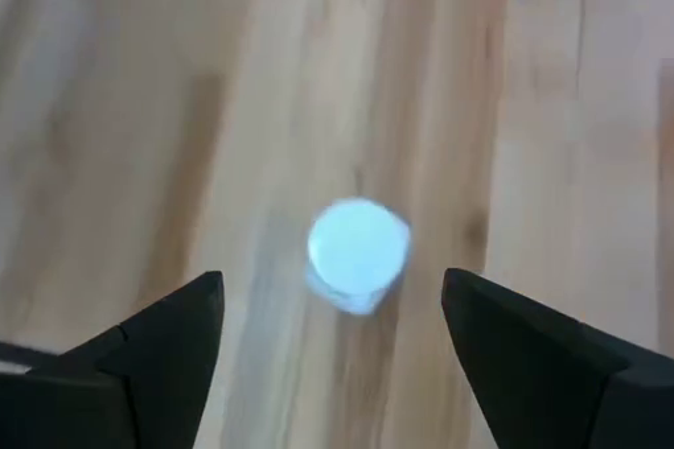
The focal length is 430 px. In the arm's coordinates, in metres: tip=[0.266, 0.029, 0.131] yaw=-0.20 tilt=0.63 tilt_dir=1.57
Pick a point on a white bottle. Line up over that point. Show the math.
White bottle: at (358, 242)
Going straight down, the gripper lands at: (343, 307)
Offset right in the image ≈ 0.008 m
Offset up in the image ≈ 0.025 m
Image right, in the arm's axes = (cos(yaw), sin(yaw)) = (cos(-0.20), sin(-0.20)) = (0.980, -0.199)
Image up, in the arm's axes = (-sin(yaw), cos(yaw)) = (0.199, 0.980)
Move = offset right × image right + offset up × image up = 0.008 × (0.980, -0.199) + 0.025 × (0.199, 0.980) = (0.013, 0.023) m
Target = tip + move = (0.266, 0.029) + (0.013, 0.023) = (0.279, 0.052) m
Distance to move = √(0.013² + 0.023²) = 0.026 m
Lined up already (within 0.02 m)? 0.026 ≥ 0.02, so no
